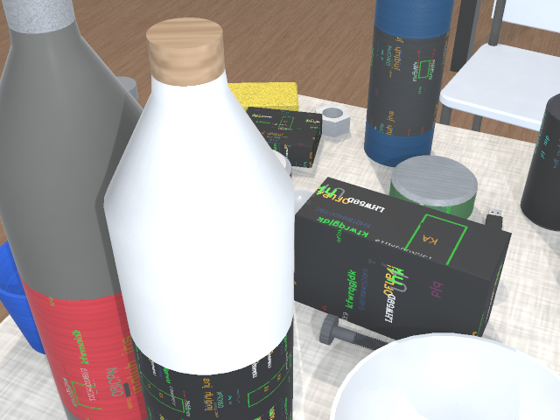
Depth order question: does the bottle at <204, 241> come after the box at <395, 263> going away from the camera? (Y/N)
N.
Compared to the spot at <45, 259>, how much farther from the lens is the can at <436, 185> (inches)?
11.9 inches.
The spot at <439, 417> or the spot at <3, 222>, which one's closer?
The spot at <3, 222>.
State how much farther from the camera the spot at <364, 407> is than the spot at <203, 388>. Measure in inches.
5.3 inches.
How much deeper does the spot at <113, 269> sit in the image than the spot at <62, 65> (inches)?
1.9 inches.
